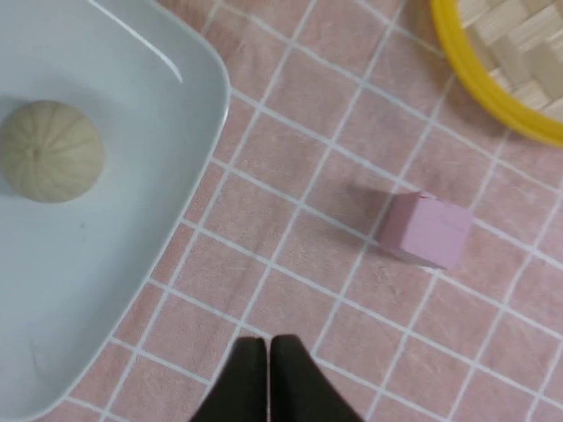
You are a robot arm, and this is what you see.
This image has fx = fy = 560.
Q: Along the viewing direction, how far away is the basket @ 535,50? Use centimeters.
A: 33.6 centimeters.
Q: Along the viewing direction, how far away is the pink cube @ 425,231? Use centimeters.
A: 30.7 centimeters.
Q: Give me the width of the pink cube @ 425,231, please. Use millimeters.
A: 47 millimeters.
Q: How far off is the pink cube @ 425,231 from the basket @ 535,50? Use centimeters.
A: 13.5 centimeters.
